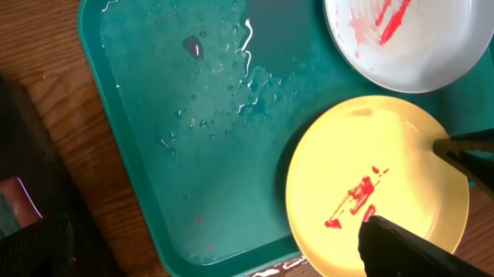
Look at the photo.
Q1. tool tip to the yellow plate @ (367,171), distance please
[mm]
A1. 259 millimetres

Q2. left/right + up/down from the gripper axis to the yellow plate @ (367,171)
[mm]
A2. 153 millimetres right; 105 millimetres down

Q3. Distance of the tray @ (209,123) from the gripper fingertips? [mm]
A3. 193 millimetres

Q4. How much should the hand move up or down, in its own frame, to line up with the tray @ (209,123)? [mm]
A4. 54 millimetres down

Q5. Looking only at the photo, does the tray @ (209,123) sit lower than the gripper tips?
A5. no

